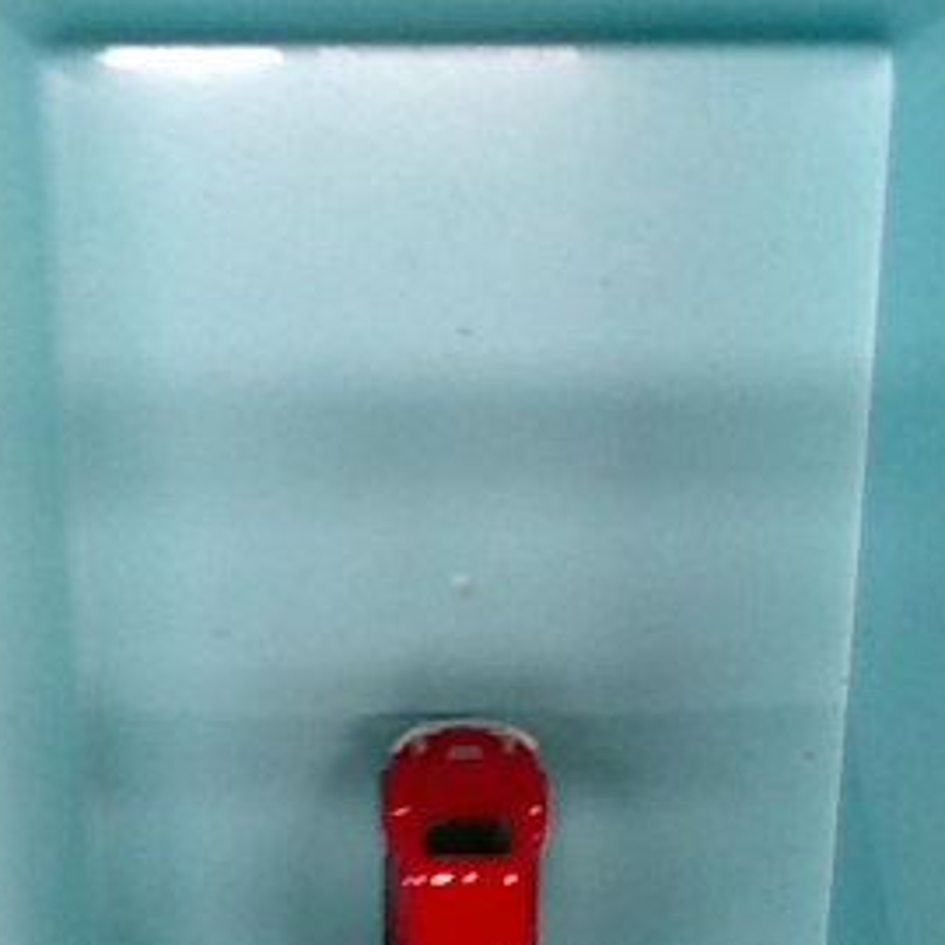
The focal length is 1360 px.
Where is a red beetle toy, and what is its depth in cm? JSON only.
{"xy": [463, 782], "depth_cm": 36.5}
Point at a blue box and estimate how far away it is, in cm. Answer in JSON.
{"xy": [544, 313], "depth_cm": 36.0}
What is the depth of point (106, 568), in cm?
37.4
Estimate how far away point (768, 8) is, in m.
0.315
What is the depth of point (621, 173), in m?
0.352
